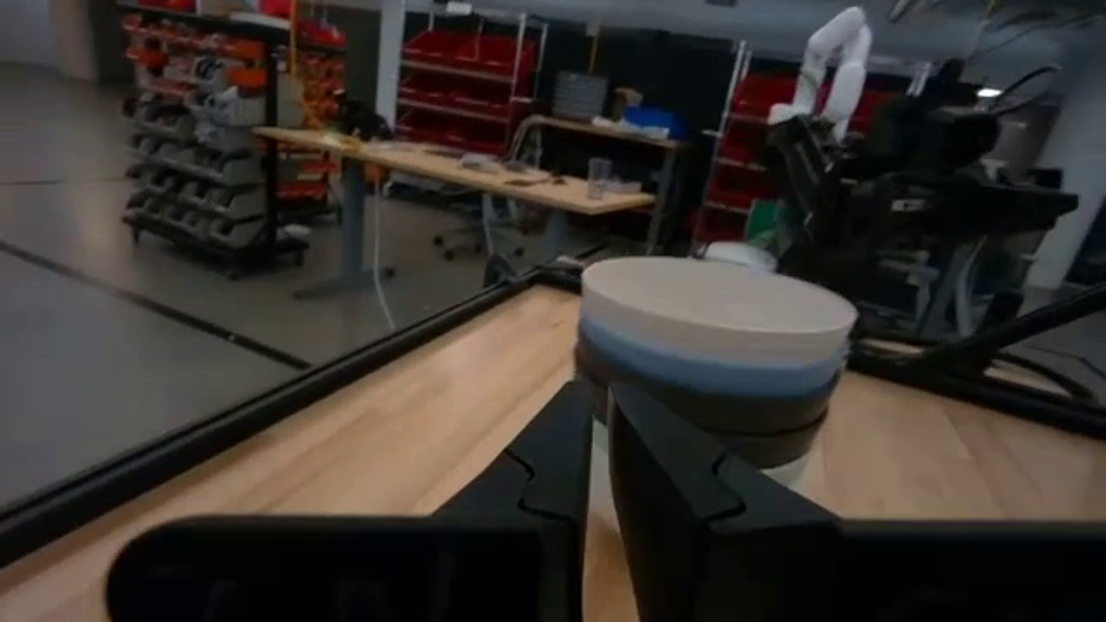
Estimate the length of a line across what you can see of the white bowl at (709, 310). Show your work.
True size ≈ 13.3 cm
Edges: (584, 295), (851, 328)
Apparent size = √((851 − 584)² + (328 − 295)²) = 269 px
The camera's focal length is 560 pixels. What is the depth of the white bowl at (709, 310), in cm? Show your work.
Distance = focal length × true size / apparent size = 560 × 13.3 / 269 = 27.7 cm
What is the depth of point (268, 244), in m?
3.461
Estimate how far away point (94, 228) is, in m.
3.533
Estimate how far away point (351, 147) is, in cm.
277.6
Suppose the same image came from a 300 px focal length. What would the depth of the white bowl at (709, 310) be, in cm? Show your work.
Distance = focal length × true size / apparent size = 300 × 13.3 / 269 = 14.8 cm
